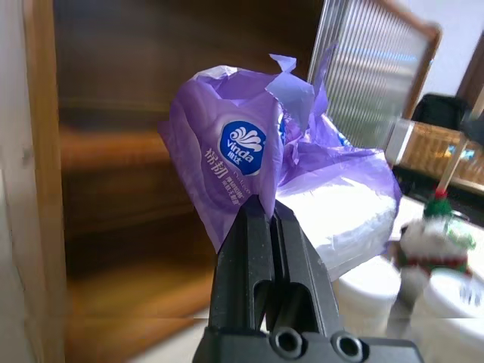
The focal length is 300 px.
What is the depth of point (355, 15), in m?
0.280
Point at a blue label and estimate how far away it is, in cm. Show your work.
Pixel: (243, 140)
Edges: (237, 167), (246, 122)
Apparent size = √((246 − 237)² + (167 − 122)²) = 46 px
Real size ≈ 1.8 cm
Depth = focal length × real size ÷ apparent size = 300 × 1.8 ÷ 46 = 11.7 cm
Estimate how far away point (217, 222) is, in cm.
12.0
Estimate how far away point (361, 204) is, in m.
0.127
